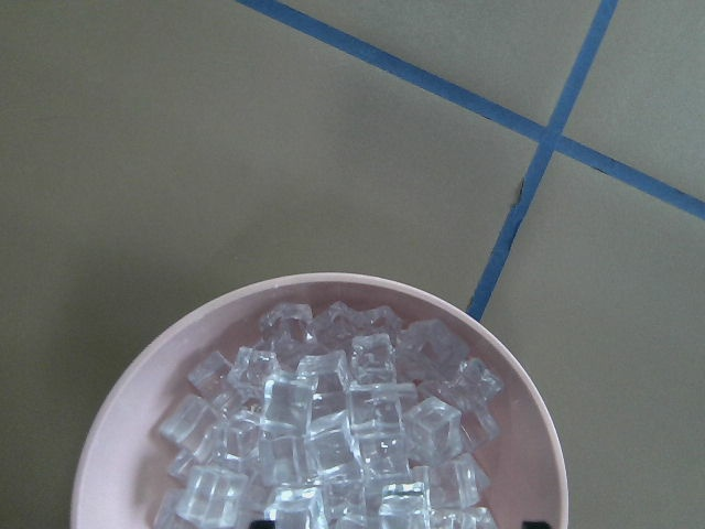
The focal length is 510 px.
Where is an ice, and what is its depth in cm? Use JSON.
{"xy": [209, 501], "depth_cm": 24.1}
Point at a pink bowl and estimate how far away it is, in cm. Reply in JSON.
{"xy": [121, 484], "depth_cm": 23.1}
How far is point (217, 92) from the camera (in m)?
0.293
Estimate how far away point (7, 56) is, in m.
0.283
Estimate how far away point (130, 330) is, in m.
0.293
